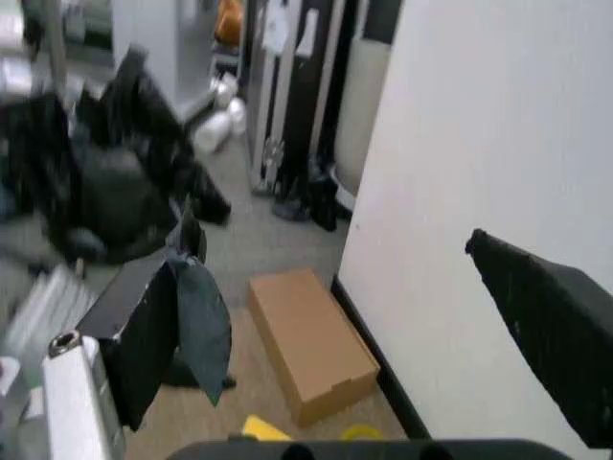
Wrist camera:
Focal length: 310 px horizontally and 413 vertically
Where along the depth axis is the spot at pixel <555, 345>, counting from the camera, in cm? roughly 8.1 centimeters
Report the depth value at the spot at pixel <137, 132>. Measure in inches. roughly 36.2 inches
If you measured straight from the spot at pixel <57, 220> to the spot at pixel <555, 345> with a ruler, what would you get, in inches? roughly 36.9 inches
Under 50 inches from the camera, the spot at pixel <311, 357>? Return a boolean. true
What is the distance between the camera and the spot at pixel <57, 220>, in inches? roughly 29.4 inches
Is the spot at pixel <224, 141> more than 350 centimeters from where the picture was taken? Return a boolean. false
